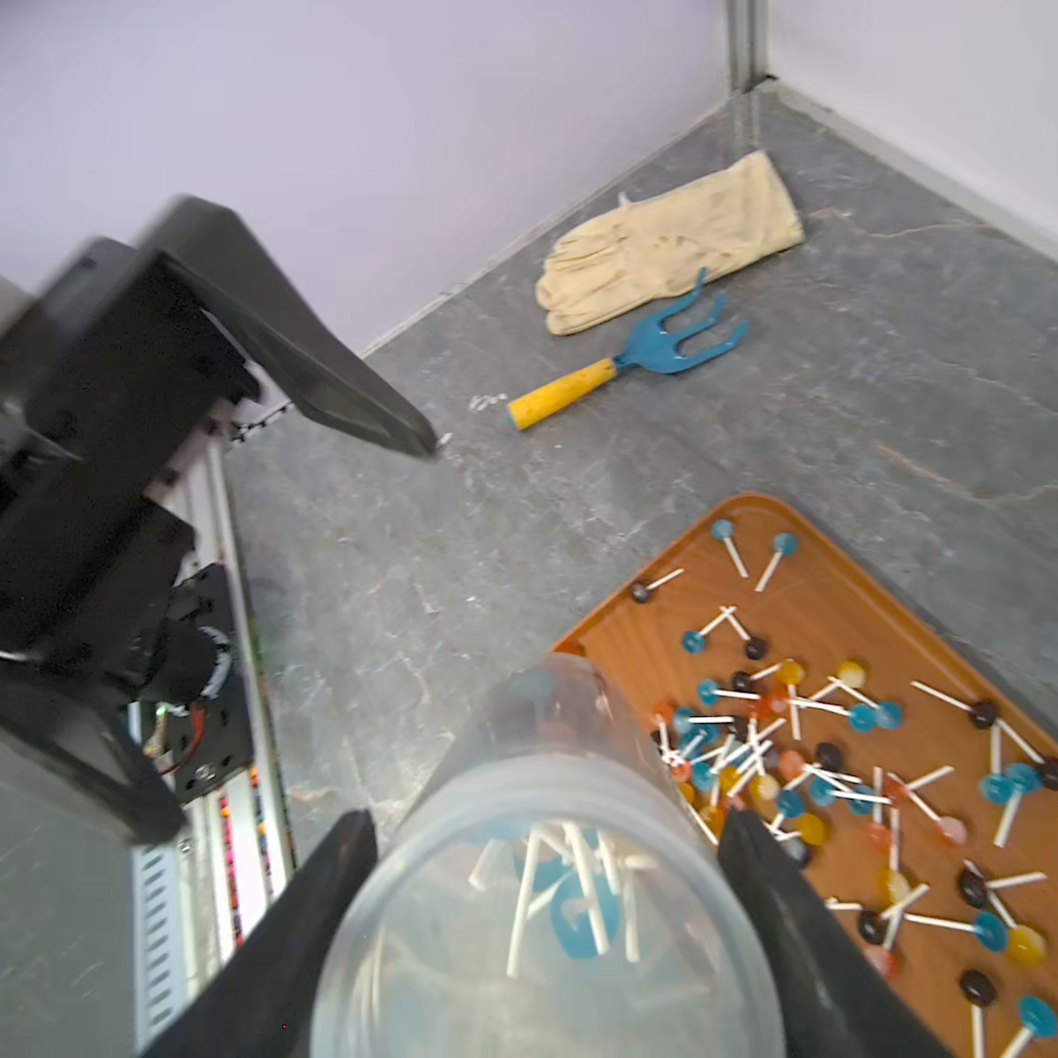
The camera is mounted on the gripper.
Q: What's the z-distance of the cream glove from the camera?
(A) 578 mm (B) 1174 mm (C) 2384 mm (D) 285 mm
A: A
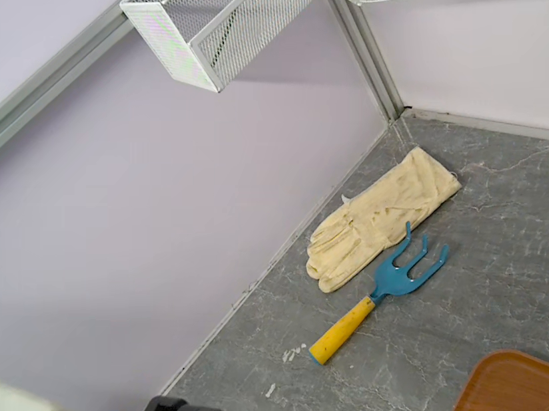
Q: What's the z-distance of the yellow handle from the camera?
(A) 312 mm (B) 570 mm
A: B
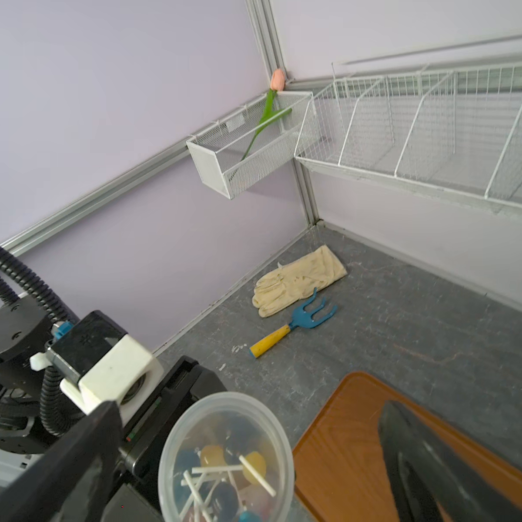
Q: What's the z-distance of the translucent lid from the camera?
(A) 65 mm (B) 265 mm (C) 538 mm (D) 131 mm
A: D
